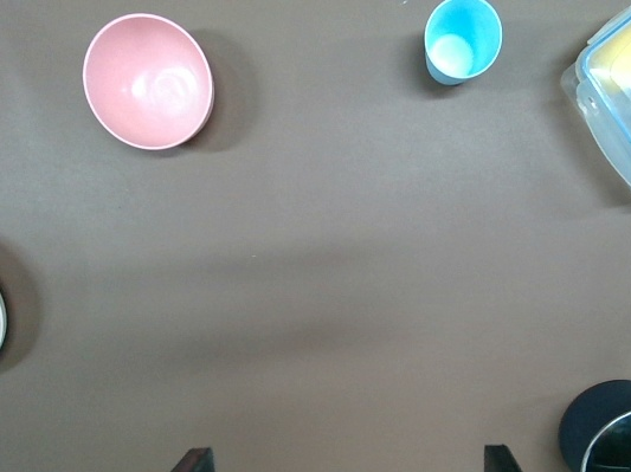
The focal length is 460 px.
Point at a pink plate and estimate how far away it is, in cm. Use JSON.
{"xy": [148, 82], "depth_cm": 52.2}
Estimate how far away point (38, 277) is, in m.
0.580
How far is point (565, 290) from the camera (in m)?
0.588
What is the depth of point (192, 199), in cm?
56.2
